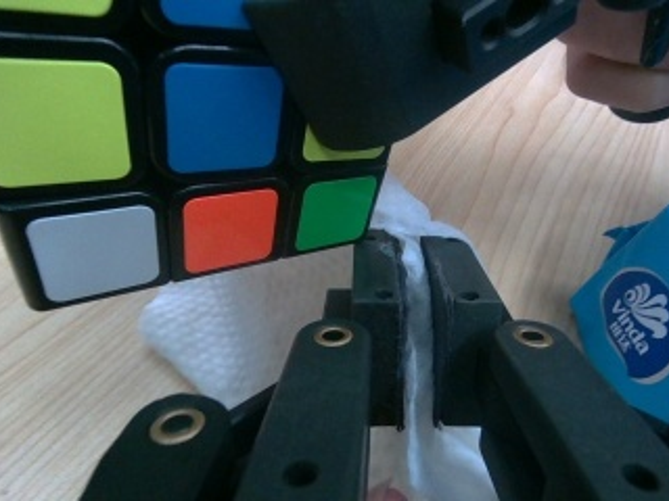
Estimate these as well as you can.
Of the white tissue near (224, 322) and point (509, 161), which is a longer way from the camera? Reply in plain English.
Point (509, 161) is more distant.

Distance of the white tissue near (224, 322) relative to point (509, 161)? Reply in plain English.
Around 16.4 cm.

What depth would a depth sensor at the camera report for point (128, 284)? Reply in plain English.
Somewhere near 6.2 cm.

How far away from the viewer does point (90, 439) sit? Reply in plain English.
Approximately 12.9 cm.

